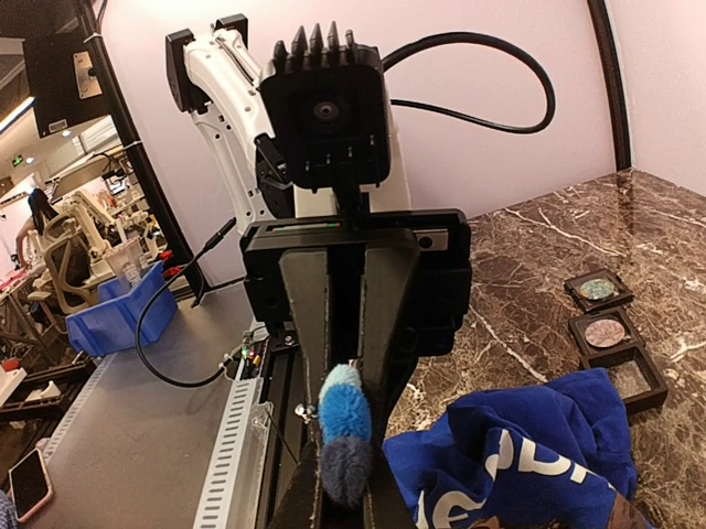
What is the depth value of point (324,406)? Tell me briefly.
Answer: In camera coordinates, point (324,406) has a depth of 8.0 centimetres.
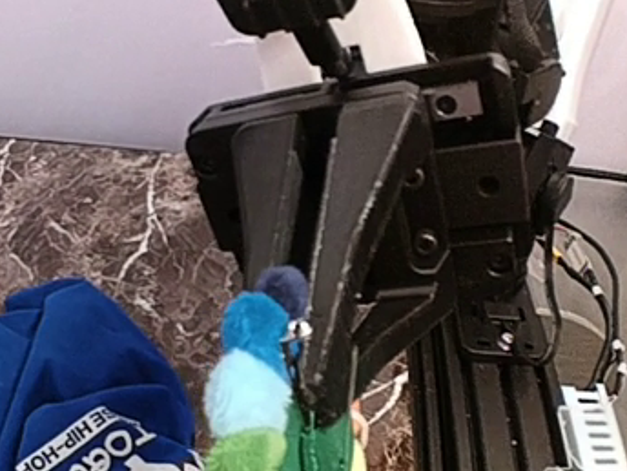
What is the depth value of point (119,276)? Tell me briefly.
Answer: In camera coordinates, point (119,276) has a depth of 47.7 centimetres.
